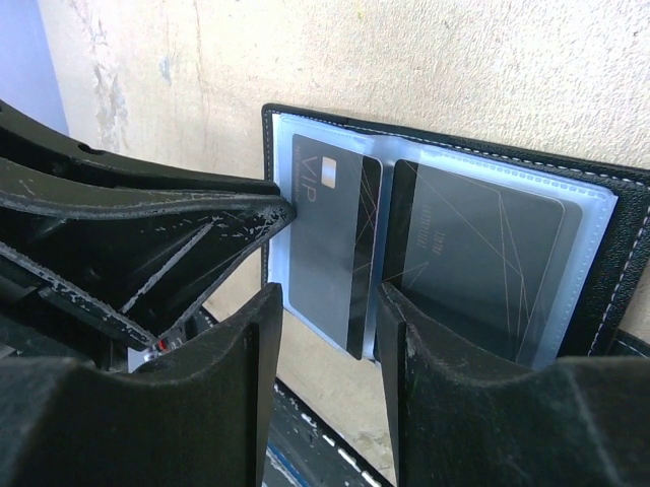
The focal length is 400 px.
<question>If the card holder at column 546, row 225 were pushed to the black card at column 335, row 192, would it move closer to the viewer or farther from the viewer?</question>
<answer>Farther</answer>
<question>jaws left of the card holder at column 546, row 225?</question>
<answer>Yes</answer>
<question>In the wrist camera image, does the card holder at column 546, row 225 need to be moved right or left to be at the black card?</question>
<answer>Left</answer>
